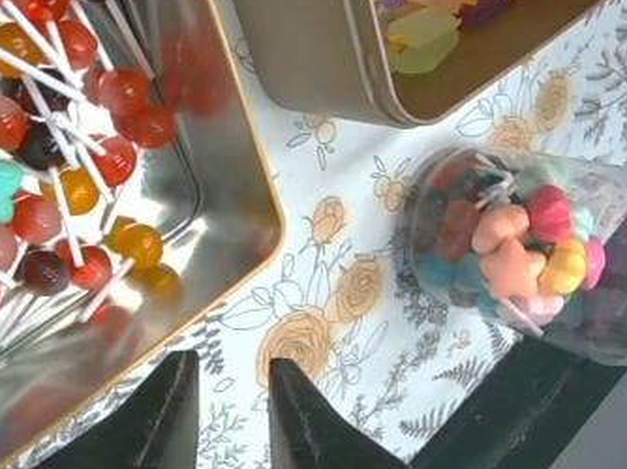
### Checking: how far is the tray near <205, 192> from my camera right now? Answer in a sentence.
The camera sees the tray near <205, 192> at a depth of 24.5 centimetres.

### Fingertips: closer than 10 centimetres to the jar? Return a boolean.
false

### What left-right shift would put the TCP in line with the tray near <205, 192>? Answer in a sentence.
I need to move sideways to line up with the tray near <205, 192>, and the move is 1.0 centimetres left.

